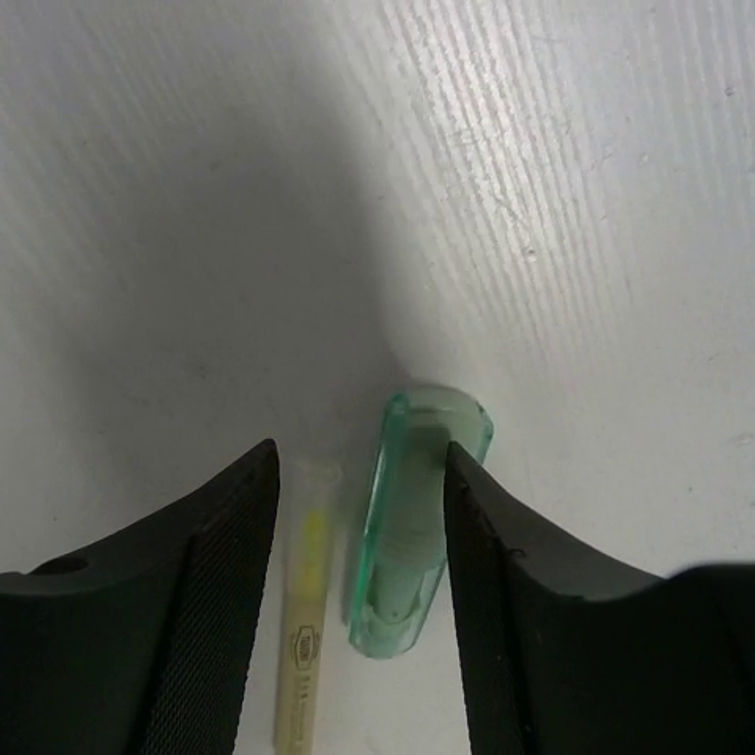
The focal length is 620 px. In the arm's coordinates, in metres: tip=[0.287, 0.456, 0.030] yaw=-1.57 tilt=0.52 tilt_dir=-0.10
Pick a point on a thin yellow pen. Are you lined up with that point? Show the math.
Thin yellow pen: pixel (302, 598)
Spot straight below the gripper: (358, 434)
Offset right in the picture ≈ -0.016 m
Offset up in the picture ≈ -0.048 m
Picture right, in the arm's axes = (cos(yaw), sin(yaw)) = (cos(-1.57), sin(-1.57)) = (0.001, -1.000)
Picture up, in the arm's axes = (-sin(yaw), cos(yaw)) = (1.000, 0.001)
Move = offset right × picture right + offset up × picture up = -0.016 × (0.001, -1.000) + (-0.048) × (1.000, 0.001) = (-0.048, 0.016) m
New position = tip + move = (0.287, 0.456) + (-0.048, 0.016) = (0.239, 0.472) m
Length of the move = √((-0.048)² + 0.016²) = 0.051 m
Lined up (within 0.02 m)? 0.051 ≥ 0.02, so no
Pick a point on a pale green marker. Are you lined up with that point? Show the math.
Pale green marker: pixel (409, 534)
Spot straight below the gripper: (358, 434)
Offset right in the picture ≈ 0.013 m
Offset up in the picture ≈ -0.024 m
Picture right, in the arm's axes = (cos(yaw), sin(yaw)) = (cos(-1.57), sin(-1.57)) = (0.001, -1.000)
Picture up, in the arm's axes = (-sin(yaw), cos(yaw)) = (1.000, 0.001)
Move = offset right × picture right + offset up × picture up = 0.013 × (0.001, -1.000) + (-0.024) × (1.000, 0.001) = (-0.024, -0.013) m
New position = tip + move = (0.287, 0.456) + (-0.024, -0.013) = (0.263, 0.443) m
Length of the move = √((-0.024)² + (-0.013)²) = 0.027 m
Lined up (within 0.02 m)? 0.027 ≥ 0.02, so no
